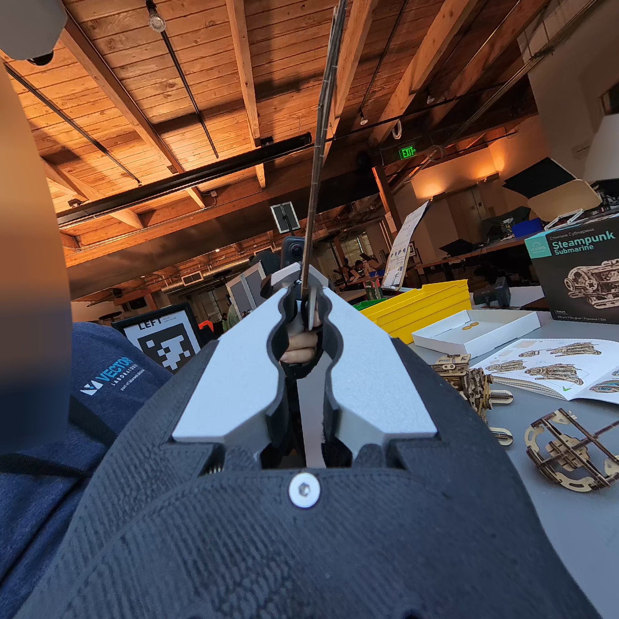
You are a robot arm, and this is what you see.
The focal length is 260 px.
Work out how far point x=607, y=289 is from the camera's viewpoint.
~41.2 cm

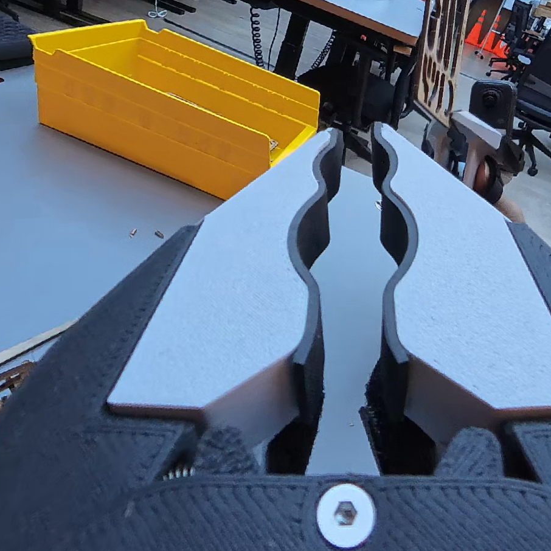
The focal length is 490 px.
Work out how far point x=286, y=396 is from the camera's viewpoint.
~7.7 cm

